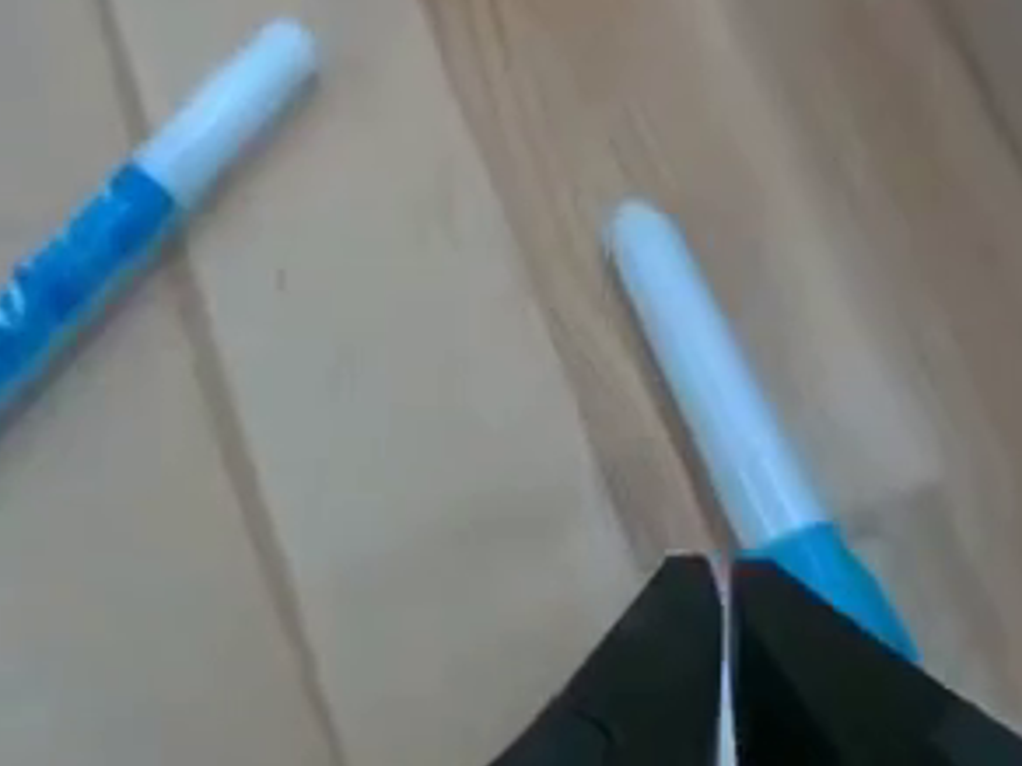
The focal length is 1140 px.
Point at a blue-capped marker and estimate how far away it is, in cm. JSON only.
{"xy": [785, 529], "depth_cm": 14.5}
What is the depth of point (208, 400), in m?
0.155
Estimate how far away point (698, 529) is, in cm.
15.4
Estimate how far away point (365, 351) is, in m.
0.158
